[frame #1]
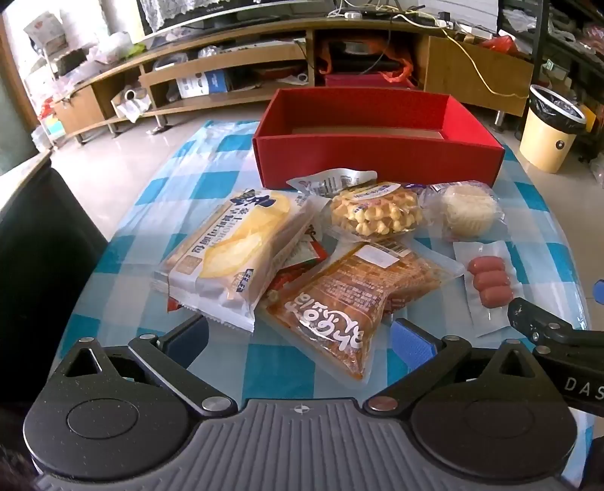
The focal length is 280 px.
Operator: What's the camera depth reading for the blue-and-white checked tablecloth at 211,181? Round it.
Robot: Roughly 34 centimetres from the viewpoint.
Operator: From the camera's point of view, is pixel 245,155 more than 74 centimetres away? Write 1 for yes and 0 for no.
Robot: 0
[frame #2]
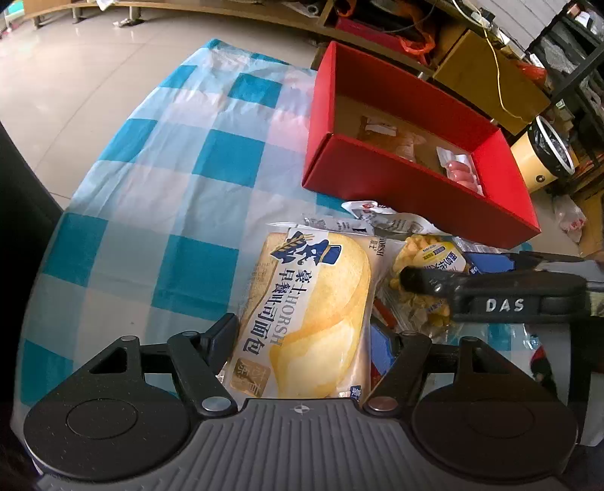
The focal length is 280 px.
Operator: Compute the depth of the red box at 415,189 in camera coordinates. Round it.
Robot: The red box at 415,189 sits about 22 centimetres away.
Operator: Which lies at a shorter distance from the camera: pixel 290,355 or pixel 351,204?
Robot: Pixel 290,355.
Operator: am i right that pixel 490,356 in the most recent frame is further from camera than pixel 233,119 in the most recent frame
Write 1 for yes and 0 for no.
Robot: 0
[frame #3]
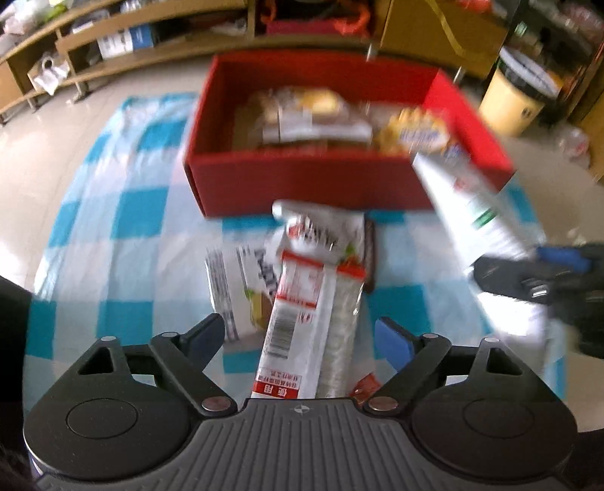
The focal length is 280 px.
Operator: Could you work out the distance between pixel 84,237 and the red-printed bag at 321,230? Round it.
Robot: roughly 22 centimetres
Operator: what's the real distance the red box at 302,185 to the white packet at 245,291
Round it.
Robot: It comes to 9 centimetres.
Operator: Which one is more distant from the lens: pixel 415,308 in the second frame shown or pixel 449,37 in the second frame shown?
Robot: The farther one is pixel 449,37 in the second frame shown.
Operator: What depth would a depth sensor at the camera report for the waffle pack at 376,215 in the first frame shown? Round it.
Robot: Looks like 22 centimetres.
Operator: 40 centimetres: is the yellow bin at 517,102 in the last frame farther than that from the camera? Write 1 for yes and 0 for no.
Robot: 1
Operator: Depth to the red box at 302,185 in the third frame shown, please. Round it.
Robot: 20 centimetres, roughly.
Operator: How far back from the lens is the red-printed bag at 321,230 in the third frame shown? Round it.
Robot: The red-printed bag at 321,230 in the third frame shown sits about 20 centimetres away.
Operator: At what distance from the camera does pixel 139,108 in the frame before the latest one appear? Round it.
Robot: About 22 centimetres.
